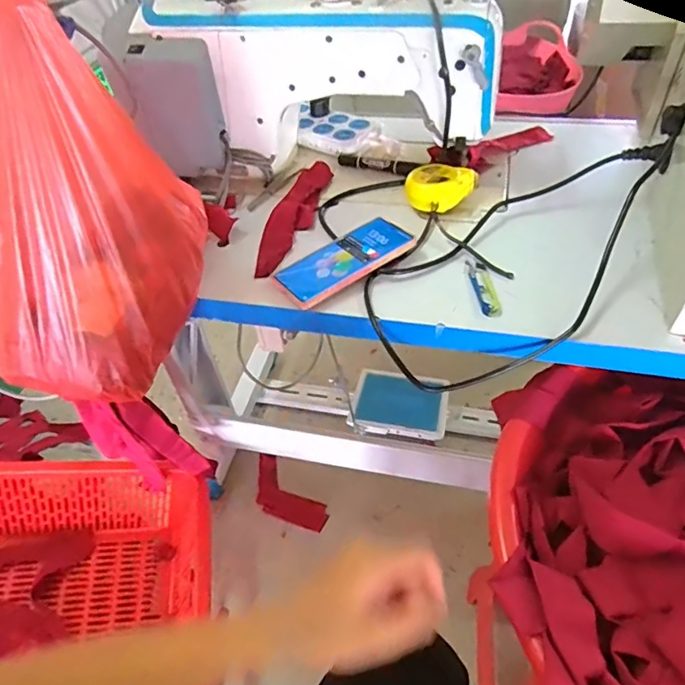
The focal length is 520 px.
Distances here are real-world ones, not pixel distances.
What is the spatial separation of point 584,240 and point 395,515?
2.608ft

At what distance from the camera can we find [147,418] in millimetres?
855

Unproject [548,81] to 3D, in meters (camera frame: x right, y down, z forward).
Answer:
(0.585, -0.740, 1.461)

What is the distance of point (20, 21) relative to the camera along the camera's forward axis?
40.1 centimetres

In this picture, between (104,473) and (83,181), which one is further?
(104,473)

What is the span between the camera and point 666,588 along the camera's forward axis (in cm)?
48.9

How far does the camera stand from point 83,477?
1049 mm

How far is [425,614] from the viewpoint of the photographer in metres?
0.38

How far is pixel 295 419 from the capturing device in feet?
4.56

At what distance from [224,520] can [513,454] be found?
0.90 m

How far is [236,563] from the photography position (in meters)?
1.23

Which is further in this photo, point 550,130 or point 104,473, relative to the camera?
point 104,473

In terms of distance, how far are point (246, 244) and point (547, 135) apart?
1.652ft

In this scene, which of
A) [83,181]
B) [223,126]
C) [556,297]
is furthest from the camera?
[223,126]

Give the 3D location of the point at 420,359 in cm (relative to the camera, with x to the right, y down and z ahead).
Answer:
(20.4, 4.5, 135.1)

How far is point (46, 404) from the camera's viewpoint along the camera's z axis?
55.20 inches

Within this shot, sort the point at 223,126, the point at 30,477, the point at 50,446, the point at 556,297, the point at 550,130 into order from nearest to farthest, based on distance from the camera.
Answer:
the point at 556,297
the point at 223,126
the point at 550,130
the point at 30,477
the point at 50,446

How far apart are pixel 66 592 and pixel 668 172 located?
4.087 ft

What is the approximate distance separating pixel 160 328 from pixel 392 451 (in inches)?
26.13

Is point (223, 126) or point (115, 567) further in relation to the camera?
point (115, 567)

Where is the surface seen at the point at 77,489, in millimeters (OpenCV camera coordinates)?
(-541, 300, 1059)

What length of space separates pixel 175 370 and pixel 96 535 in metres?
0.42

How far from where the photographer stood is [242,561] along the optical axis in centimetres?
122.8
